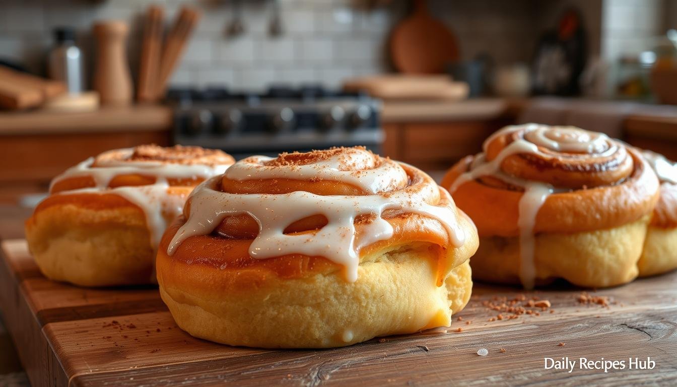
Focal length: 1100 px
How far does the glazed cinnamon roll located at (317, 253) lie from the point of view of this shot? 33 centimeters
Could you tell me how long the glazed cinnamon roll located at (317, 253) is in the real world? 10 centimeters
